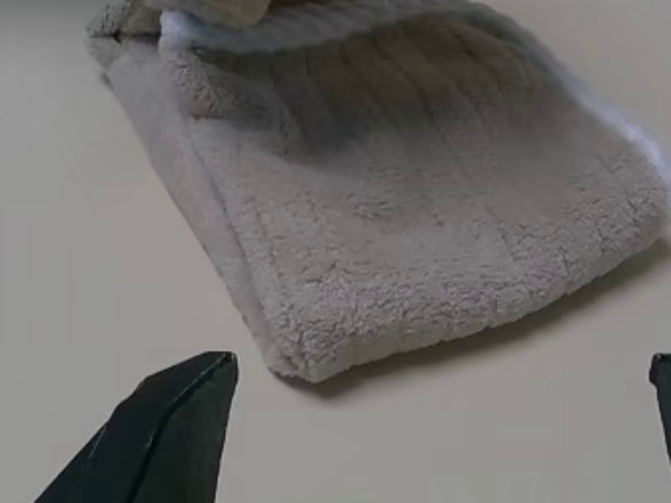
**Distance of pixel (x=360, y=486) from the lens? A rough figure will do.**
~0.18 meters

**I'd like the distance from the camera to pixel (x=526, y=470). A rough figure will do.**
~0.19 meters

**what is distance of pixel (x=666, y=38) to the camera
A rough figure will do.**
~0.35 meters

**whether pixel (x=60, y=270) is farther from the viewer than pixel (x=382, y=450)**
Yes

